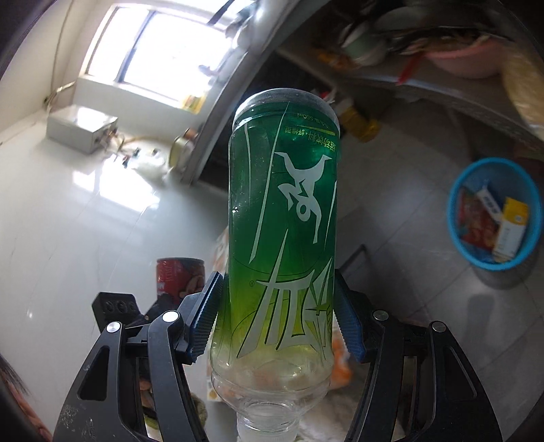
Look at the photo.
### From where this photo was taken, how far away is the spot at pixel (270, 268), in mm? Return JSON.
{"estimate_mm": 90}

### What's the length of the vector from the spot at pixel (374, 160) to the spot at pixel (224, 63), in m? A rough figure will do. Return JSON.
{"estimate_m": 1.29}

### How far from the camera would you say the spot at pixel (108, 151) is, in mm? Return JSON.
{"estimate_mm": 1052}

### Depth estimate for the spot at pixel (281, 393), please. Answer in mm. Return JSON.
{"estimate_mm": 75}

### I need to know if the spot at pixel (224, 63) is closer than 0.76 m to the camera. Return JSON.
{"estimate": false}

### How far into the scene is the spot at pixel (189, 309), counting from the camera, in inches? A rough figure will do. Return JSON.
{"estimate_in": 3}

